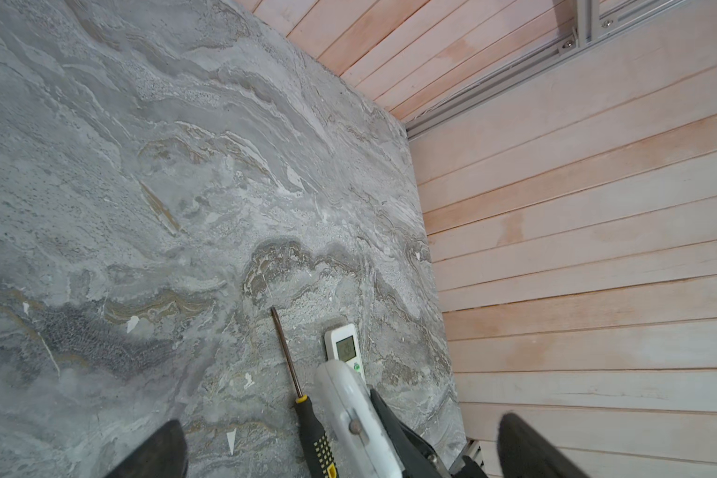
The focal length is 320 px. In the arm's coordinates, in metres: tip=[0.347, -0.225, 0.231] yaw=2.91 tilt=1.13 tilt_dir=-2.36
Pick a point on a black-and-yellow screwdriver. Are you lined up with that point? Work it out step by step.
Black-and-yellow screwdriver: at (314, 441)
Where the gripper would land, going straight down: (108, 418)
Gap right in the picture: about 0.190 m
Gap up in the picture: about -0.027 m
Picture right, in the arm's axes = (cos(yaw), sin(yaw)) = (cos(2.91), sin(2.91)) = (-0.973, 0.230)
Picture up, in the arm's axes = (-sin(yaw), cos(yaw)) = (-0.230, -0.973)
Move = gap right * picture right + gap up * picture up = 0.190 * (-0.973, 0.230) + (-0.027) * (-0.230, -0.973) = (-0.179, 0.070) m
New position = tip + move = (0.347, -0.225) + (-0.179, 0.070) = (0.168, -0.155) m
Distance to move = sqrt((-0.179)^2 + 0.070^2) = 0.192 m
Lined up (within 0.02 m)? 0.192 >= 0.02, so no
